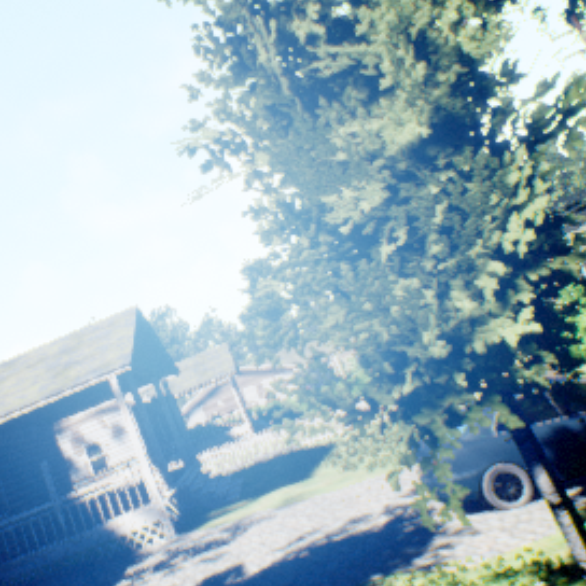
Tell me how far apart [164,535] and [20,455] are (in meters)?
6.88

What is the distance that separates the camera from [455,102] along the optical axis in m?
5.99

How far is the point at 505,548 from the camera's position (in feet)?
33.1

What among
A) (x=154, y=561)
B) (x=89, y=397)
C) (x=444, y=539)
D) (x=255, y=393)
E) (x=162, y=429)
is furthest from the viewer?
(x=255, y=393)

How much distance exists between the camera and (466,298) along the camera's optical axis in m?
6.10

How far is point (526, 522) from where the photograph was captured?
11.0m

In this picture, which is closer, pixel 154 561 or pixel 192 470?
pixel 154 561

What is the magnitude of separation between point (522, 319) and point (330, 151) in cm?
193

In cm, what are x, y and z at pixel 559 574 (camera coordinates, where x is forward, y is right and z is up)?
(850, 269, -296)

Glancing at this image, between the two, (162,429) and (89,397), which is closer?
(89,397)

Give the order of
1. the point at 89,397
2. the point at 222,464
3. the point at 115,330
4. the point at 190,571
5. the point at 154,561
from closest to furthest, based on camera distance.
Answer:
the point at 190,571 → the point at 154,561 → the point at 115,330 → the point at 89,397 → the point at 222,464

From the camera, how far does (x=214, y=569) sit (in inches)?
513

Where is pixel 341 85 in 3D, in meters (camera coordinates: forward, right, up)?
(6.86, 0.42, 2.05)

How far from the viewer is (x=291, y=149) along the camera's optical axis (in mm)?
6628

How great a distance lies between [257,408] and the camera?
193 ft

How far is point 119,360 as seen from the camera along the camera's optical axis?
17506 millimetres

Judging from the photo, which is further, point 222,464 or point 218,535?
point 222,464

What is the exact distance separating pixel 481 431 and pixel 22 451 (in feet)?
53.8

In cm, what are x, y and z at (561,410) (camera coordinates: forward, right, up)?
(1232, 402, -178)

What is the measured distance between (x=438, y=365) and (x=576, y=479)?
776 centimetres

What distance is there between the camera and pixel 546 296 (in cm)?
685

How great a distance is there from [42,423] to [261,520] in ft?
38.9

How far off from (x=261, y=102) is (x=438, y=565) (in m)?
6.40
